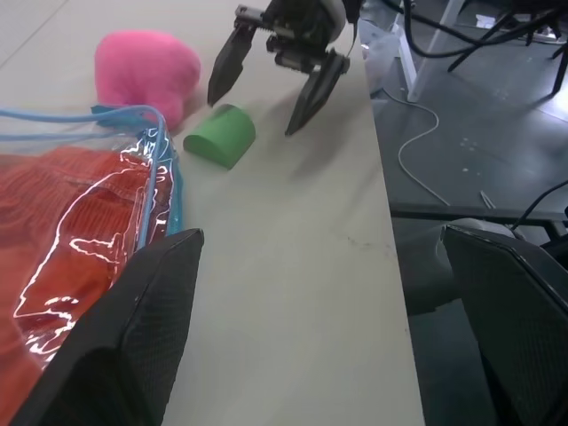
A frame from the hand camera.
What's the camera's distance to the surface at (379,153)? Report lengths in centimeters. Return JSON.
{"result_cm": 32.4}
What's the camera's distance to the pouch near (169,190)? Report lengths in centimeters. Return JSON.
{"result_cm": 25.5}
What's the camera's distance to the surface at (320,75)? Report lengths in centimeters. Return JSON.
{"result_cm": 27.8}
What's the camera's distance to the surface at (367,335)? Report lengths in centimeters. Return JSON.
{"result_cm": 22.5}
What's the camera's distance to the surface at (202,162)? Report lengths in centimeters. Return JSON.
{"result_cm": 30.2}
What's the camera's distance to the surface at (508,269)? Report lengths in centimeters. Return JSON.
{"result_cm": 7.2}
